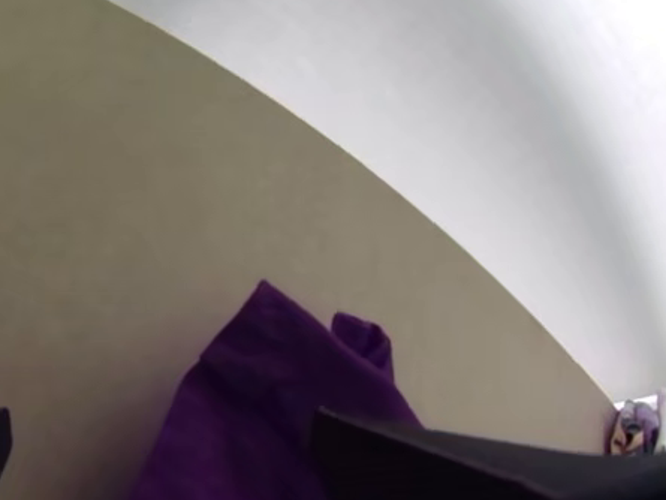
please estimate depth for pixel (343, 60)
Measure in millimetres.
The camera is 366 millimetres from pixel (343, 60).
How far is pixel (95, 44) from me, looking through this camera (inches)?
It's about 8.6 inches away.
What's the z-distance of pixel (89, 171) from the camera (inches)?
About 7.6 inches from the camera.
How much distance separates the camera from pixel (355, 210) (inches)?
Approximately 12.8 inches.
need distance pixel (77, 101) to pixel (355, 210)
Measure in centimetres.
The distance is about 18.0 centimetres.
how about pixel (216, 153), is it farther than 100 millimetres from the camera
Yes
